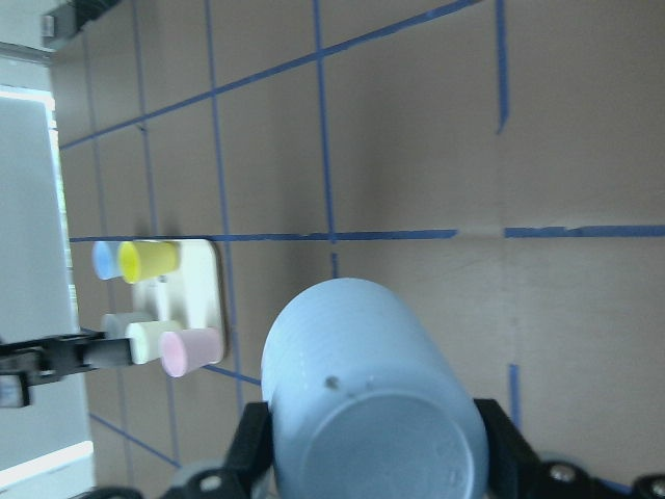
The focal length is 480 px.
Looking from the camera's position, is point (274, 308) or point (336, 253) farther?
point (274, 308)

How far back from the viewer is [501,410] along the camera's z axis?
0.468 feet

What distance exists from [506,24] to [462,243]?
8.64 inches

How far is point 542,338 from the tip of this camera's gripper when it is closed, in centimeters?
37.1

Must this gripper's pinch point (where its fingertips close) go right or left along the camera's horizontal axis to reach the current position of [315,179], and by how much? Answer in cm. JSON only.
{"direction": "left", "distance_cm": 3.7}

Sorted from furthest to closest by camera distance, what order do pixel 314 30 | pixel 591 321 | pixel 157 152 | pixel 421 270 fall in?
pixel 157 152 → pixel 314 30 → pixel 421 270 → pixel 591 321

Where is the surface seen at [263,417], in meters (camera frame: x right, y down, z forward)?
(-0.021, 0.050, 0.144)

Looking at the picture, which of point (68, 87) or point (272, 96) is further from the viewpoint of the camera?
point (68, 87)

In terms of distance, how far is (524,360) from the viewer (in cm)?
49.1

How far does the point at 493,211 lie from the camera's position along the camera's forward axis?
0.495 metres

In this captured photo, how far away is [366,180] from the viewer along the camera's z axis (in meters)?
0.598

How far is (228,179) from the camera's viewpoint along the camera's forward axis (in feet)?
2.566

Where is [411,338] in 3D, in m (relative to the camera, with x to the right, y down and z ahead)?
(0.024, 0.027, 0.148)

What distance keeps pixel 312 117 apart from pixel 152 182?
1.455ft

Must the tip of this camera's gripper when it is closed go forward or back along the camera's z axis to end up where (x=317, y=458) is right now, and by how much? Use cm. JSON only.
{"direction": "back", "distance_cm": 3.6}

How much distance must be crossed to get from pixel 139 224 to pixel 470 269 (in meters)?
0.734

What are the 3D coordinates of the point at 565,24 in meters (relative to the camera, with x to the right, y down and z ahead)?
(0.207, -0.202, 0.428)

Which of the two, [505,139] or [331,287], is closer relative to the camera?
[331,287]

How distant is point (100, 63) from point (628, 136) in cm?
100.8

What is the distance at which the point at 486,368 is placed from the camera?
0.518 m

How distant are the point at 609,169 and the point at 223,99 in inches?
22.14

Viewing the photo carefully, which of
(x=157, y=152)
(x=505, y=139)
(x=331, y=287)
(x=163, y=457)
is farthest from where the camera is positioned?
(x=163, y=457)

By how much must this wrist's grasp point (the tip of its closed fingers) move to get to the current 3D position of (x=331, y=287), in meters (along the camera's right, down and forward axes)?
(-0.013, -0.044, 0.029)

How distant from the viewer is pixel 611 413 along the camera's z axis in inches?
17.39

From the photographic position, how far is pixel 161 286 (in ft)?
3.161

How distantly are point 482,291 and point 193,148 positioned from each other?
0.560 m

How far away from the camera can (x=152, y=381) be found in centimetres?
104.1
